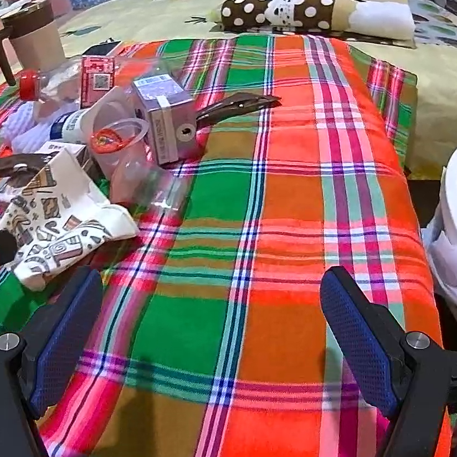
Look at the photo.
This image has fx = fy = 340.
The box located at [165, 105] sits 24.2 cm from the camera.
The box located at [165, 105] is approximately 3.6 cm in width.
